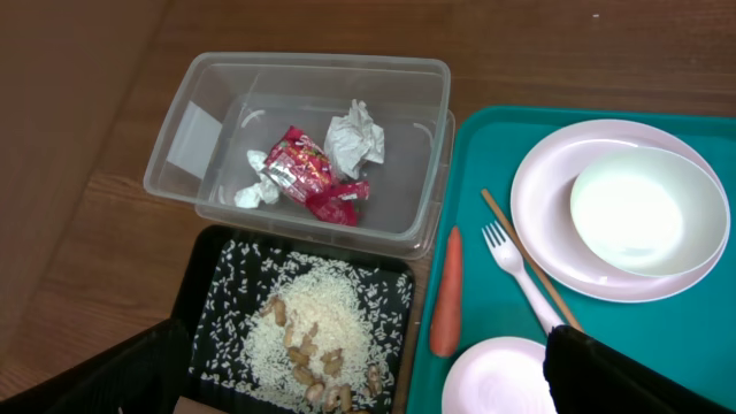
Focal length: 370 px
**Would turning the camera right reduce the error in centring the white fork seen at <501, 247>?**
yes

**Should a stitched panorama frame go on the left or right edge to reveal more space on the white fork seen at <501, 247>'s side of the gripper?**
right

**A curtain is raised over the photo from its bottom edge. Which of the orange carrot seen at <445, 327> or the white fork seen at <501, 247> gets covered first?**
the orange carrot

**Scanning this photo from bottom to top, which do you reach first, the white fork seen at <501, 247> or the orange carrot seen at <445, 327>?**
the orange carrot

